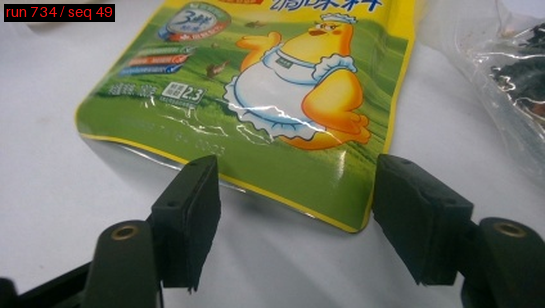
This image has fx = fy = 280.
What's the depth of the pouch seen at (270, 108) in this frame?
109 mm
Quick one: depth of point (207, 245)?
78 mm
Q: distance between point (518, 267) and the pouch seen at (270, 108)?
83 mm
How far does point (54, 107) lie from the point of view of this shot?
158 mm
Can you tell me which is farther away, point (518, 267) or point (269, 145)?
point (269, 145)
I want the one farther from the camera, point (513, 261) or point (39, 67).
point (39, 67)
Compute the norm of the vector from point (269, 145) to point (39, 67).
174 mm
